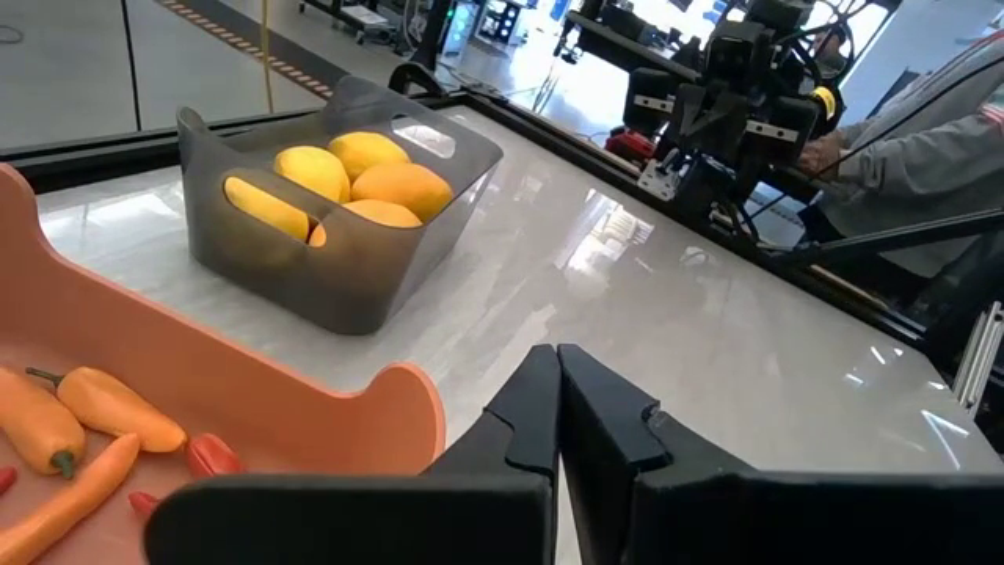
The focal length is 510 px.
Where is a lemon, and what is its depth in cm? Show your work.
Position in the image: (308, 165)
Endpoints: (282, 152), (349, 186)
Size in the image = sqrt((349 - 282)**2 + (186 - 152)**2) = 75 px
True size ~ 4.7 cm
Depth = focal length * true size / size in the image = 510 * 4.7 / 75 = 32.0 cm
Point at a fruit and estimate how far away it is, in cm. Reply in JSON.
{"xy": [402, 182], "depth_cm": 34.3}
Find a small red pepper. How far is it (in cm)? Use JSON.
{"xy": [210, 457], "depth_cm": 19.1}
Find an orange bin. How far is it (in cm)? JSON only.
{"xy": [301, 429], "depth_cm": 19.6}
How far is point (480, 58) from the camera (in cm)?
474.1
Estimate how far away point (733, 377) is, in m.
0.42
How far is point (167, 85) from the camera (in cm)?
247.2
